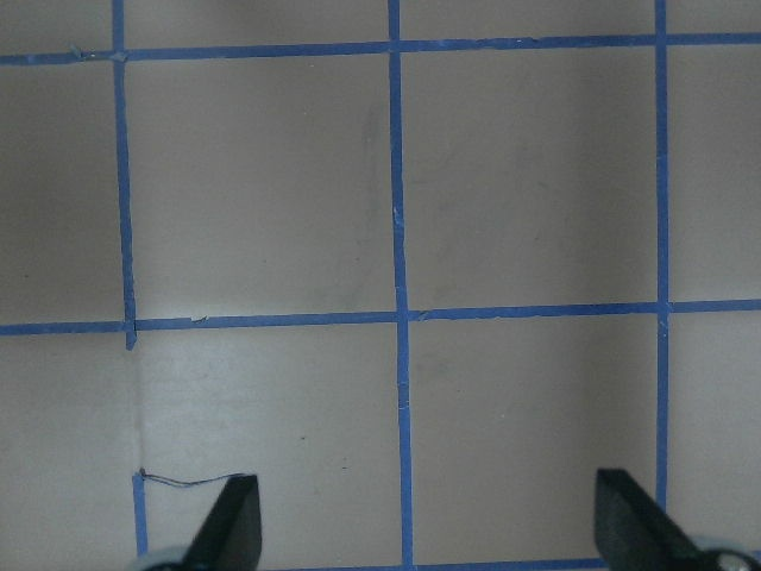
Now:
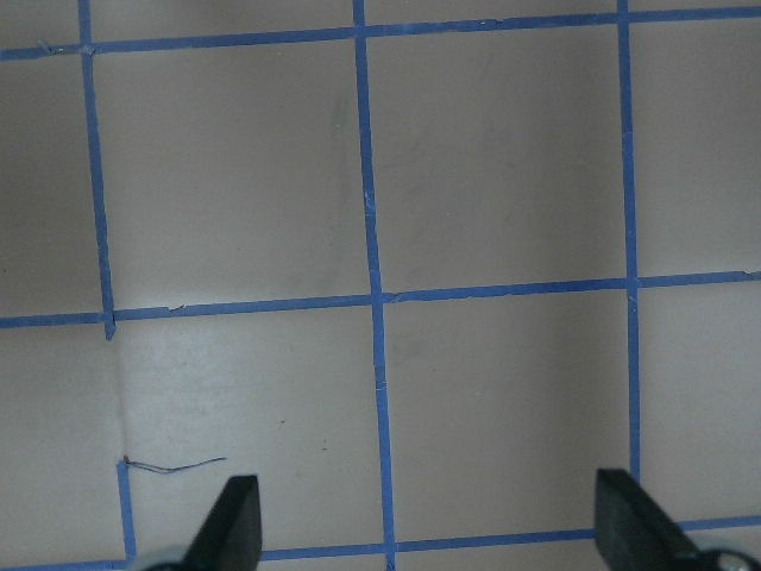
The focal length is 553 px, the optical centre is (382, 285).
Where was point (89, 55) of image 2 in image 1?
[121, 62]
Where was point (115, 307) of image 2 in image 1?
[138, 316]
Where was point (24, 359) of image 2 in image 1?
[43, 367]
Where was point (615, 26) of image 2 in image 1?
[652, 48]
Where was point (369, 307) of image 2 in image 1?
[394, 324]
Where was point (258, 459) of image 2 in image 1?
[276, 476]
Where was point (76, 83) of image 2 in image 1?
[107, 90]
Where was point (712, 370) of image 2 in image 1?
[742, 399]
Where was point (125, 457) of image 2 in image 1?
[141, 469]
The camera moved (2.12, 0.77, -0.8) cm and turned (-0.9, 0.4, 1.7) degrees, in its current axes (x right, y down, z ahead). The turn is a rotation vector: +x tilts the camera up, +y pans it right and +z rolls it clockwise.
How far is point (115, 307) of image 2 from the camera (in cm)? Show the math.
In image 1: (138, 316)
Lens distortion: small
Without the rotation = (138, 316) rotated by (0.9, -0.4, -1.7) degrees = (134, 315)
Shift in x = 134 - 115 = 19 px
Pixels from centre = 134 - 382 = -248 px
Depth = (focal length · move right - pixels from centre · move ahead) / shift = (553 · 2.12 - (-248) · (-0.8)) / 19 = (1172.36 - 198.4) / 19 = 973.96 / 19 = 51.3 cm
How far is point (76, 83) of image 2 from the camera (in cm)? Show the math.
In image 1: (107, 90)
Lens distortion: small
Without the rotation = (107, 90) rotated by (0.9, -0.4, -1.7) degrees = (95, 88)
Shift in x = 95 - 76 = 19 px
Pixels from centre = 95 - 382 = -287 px
Depth = (focal length · move right - pixels from centre · move ahead) / shift = (553 · 2.12 - (-287) · (-0.8)) / 19 = (1172.36 - 229.6) / 19 = 942.76 / 19 = 49.6 cm
